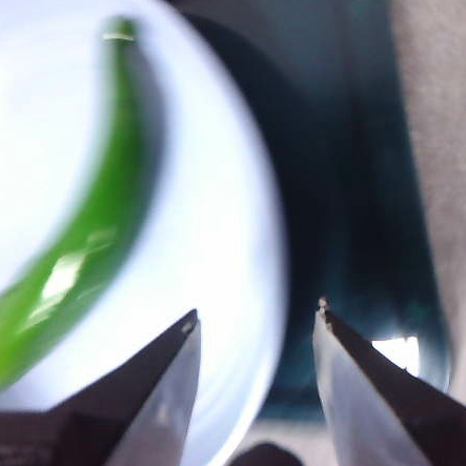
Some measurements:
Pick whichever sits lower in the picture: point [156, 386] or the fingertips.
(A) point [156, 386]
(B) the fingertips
(A) point [156, 386]
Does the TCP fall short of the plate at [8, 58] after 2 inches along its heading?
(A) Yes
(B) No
(A) Yes
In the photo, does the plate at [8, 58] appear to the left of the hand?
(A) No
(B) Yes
(B) Yes
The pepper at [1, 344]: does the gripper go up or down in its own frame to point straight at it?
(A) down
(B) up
(A) down
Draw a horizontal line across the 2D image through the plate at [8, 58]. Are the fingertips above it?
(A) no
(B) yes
(A) no
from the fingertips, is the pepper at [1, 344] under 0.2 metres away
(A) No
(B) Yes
(B) Yes
